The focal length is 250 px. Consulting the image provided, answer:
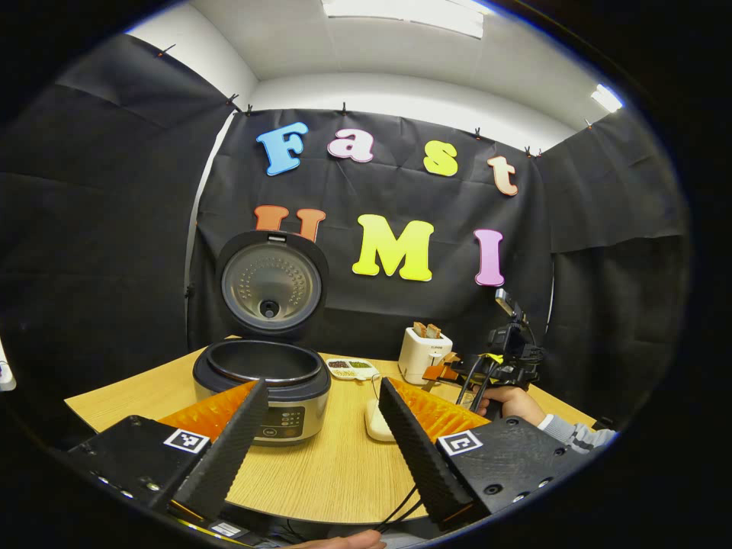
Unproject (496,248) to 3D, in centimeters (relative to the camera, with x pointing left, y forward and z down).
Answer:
(-59.7, 99.5, -13.1)

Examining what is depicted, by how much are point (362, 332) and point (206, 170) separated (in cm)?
112.1

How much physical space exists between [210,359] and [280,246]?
0.831 feet

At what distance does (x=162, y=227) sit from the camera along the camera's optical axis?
0.69 m

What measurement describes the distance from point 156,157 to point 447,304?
1.36 meters

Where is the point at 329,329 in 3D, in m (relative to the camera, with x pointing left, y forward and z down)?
(0.142, 0.947, 0.249)

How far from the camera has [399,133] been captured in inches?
40.28

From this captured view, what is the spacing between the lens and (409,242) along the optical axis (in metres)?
0.99

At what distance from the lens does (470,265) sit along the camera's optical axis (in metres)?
0.99

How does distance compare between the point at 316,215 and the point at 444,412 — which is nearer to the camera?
the point at 444,412

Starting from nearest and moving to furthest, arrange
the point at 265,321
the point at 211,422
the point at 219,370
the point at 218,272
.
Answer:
the point at 211,422 < the point at 219,370 < the point at 218,272 < the point at 265,321

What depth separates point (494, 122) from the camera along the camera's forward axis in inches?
42.25

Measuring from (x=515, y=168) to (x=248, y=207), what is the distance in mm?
1376

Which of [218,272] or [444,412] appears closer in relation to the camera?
[444,412]

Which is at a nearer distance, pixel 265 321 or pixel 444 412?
pixel 444 412

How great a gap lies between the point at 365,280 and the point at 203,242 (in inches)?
29.17

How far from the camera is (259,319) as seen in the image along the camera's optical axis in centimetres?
45.4

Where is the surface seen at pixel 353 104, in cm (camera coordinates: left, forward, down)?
(2.8, 102.7, -105.4)

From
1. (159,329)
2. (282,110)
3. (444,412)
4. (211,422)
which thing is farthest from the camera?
(282,110)

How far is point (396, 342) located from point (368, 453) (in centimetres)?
66.2

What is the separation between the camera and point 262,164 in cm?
96.3

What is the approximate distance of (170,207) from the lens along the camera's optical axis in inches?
28.12

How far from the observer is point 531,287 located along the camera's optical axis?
3.191 feet
